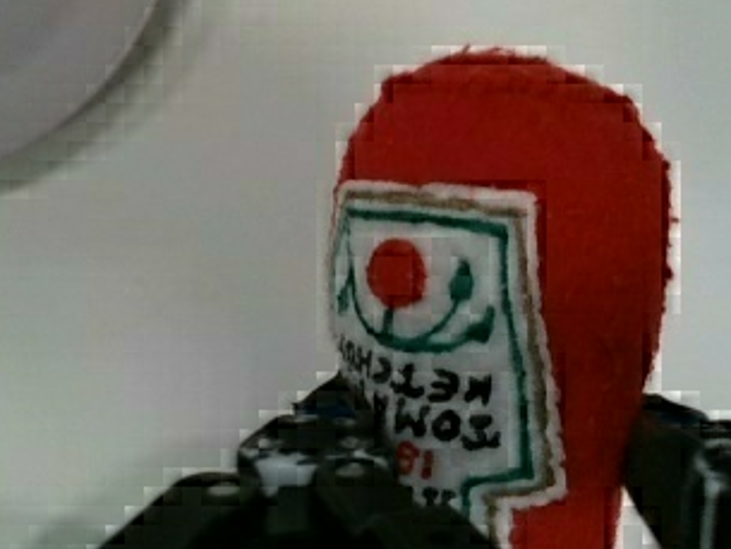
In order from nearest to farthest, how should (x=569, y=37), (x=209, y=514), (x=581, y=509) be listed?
(x=209, y=514) < (x=581, y=509) < (x=569, y=37)

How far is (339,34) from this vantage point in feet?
0.865

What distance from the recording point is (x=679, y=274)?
0.267 metres

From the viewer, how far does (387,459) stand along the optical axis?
11.9 cm

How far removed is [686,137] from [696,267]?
4.7 cm

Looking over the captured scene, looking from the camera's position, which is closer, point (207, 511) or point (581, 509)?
point (207, 511)

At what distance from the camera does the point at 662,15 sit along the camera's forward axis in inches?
10.68

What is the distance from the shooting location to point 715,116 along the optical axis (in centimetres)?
27.2

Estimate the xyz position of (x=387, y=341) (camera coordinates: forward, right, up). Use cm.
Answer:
(13.3, 0.4, -1.2)

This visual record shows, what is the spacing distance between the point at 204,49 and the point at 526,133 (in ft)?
0.559

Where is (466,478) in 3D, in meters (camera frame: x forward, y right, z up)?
(0.134, 0.018, -0.037)

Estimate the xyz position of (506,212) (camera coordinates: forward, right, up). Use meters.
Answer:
(0.124, 0.023, 0.010)

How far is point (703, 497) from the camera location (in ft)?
0.400

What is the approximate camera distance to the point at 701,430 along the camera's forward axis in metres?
0.133

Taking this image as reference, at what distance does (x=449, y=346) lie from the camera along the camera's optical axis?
5.11 inches

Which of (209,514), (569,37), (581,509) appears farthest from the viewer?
(569,37)

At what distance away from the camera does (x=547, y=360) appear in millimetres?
129

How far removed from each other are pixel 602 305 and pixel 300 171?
15.3 cm

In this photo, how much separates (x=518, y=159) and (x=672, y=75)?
178mm

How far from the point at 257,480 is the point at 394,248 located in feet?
0.150

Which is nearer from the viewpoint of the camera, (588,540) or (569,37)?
(588,540)

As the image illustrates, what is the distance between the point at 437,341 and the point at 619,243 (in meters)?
0.035

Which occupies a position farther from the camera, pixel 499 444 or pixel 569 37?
pixel 569 37
